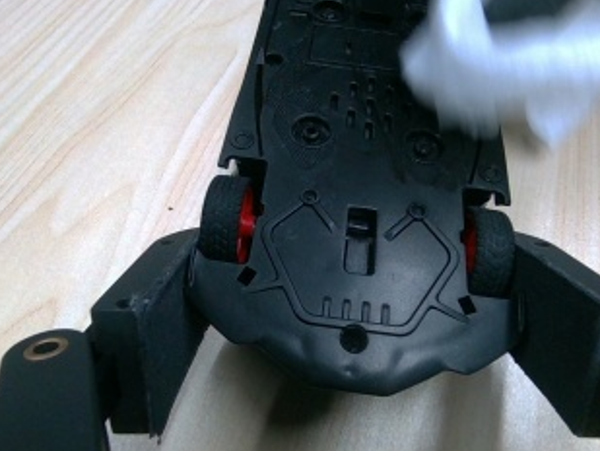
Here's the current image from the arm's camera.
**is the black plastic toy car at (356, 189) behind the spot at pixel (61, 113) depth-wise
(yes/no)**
No

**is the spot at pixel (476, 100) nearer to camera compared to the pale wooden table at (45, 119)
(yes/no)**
Yes

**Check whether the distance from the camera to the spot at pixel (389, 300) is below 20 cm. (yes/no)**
Yes

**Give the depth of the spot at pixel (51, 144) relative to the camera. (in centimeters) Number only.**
15.2

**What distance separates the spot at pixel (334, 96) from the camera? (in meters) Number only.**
0.094

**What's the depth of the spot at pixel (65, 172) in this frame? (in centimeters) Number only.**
14.5

